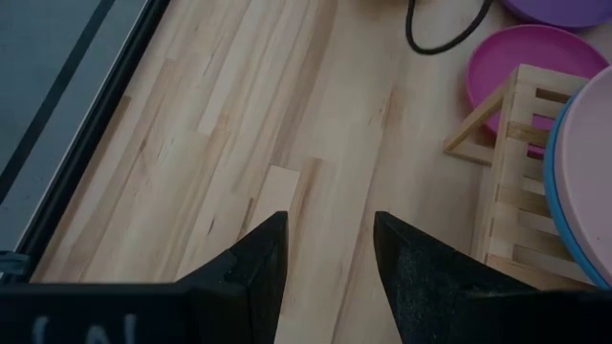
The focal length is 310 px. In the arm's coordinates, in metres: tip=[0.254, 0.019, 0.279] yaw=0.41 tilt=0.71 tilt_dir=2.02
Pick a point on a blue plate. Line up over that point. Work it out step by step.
Blue plate: at (566, 234)
Going straight down, the gripper lands at: (326, 274)
Gap right in the image: about 0.148 m
Gap up in the image: about 0.012 m
Image right, in the arm's axes = (cos(yaw), sin(yaw)) = (cos(0.41), sin(0.41)) = (0.917, 0.399)
Image up, in the arm's axes = (-sin(yaw), cos(yaw)) = (-0.399, 0.917)
Move = gap right * image right + gap up * image up = 0.148 * (0.917, 0.399) + 0.012 * (-0.399, 0.917) = (0.131, 0.070) m
New position = tip + move = (0.254, 0.019) + (0.131, 0.070) = (0.385, 0.089) m
Distance to move = sqrt(0.131^2 + 0.070^2) = 0.149 m
Lined up before moving (within 0.02 m)? 0.149 >= 0.02, so no
